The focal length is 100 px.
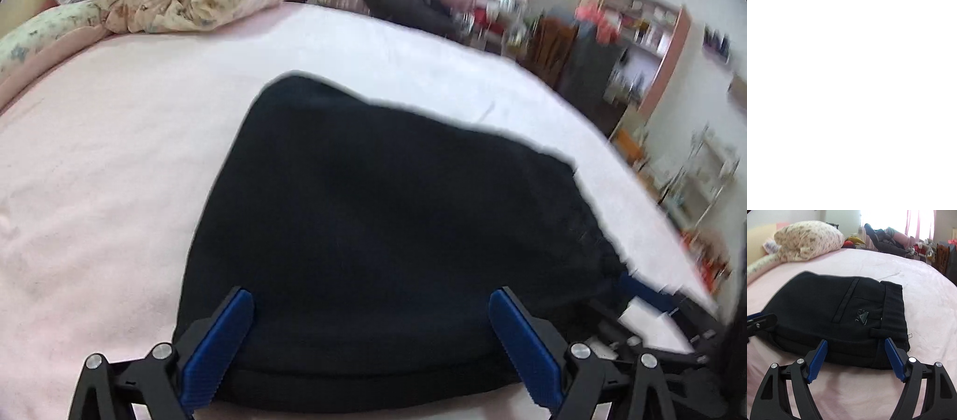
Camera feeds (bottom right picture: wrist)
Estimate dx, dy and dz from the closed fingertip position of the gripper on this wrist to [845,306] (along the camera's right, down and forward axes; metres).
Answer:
(-0.018, -0.051, 0.038)

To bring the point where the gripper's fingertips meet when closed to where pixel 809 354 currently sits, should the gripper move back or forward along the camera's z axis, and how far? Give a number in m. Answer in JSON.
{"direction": "back", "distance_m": 0.045}

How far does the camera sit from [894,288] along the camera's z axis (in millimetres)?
204

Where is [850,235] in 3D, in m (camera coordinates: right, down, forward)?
(-0.041, -1.505, 1.449)

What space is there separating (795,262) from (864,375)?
0.84 metres

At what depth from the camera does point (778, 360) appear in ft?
0.40

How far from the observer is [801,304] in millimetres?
176

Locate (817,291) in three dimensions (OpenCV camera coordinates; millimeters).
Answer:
(-73, -49, 202)

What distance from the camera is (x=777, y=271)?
49.6 cm

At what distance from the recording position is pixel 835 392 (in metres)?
0.10

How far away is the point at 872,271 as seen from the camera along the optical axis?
437 mm

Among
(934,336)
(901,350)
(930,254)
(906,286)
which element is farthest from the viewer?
(930,254)

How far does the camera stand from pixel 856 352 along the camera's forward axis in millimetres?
118

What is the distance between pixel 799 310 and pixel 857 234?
2019 millimetres

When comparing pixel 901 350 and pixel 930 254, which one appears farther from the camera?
pixel 930 254

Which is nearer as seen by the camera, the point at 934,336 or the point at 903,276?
the point at 934,336

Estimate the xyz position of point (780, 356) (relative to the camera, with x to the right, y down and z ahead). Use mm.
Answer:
(-125, 71, 131)

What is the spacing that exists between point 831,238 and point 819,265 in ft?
1.37

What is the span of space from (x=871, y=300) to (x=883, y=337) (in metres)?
0.08

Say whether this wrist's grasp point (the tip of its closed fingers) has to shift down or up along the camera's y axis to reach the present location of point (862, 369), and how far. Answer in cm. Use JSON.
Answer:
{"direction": "down", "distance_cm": 4.1}

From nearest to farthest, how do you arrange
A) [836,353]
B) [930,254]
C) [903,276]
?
[836,353]
[903,276]
[930,254]

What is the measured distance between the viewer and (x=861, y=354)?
0.12 metres

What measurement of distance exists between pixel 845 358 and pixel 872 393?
0.202 feet

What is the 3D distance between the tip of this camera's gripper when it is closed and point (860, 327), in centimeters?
2.2

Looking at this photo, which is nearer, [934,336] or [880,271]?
[934,336]

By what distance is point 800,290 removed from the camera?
8.16 inches

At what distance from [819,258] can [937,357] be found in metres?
0.83
